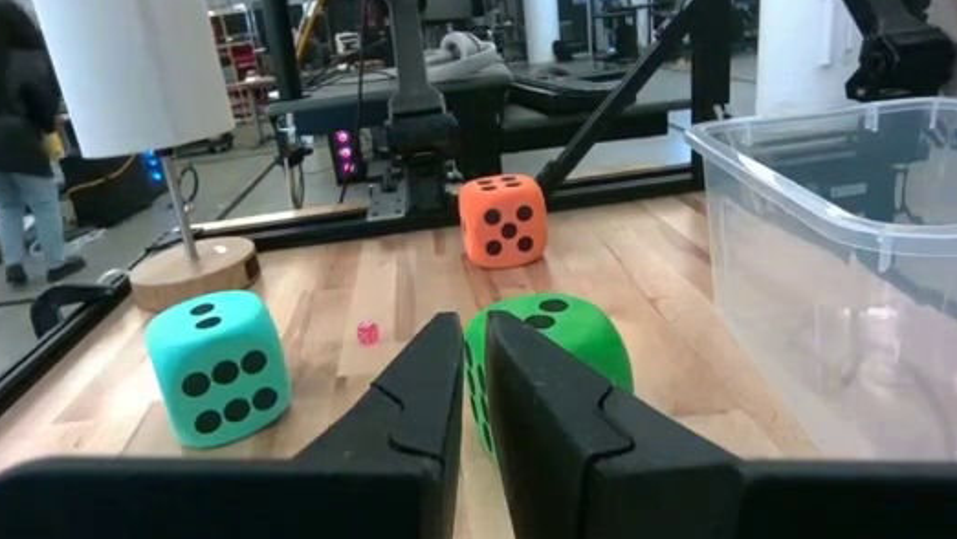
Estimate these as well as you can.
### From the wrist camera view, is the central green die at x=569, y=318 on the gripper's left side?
no

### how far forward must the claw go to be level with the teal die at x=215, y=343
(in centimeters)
23.2

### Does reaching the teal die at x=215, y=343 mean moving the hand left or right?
left

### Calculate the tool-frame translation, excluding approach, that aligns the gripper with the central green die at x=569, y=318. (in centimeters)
right: 7.2 / down: 10.7

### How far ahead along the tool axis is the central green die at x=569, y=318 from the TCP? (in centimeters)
20.2

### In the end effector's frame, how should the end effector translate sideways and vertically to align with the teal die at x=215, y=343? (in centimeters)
left: 14.2 / down: 14.2

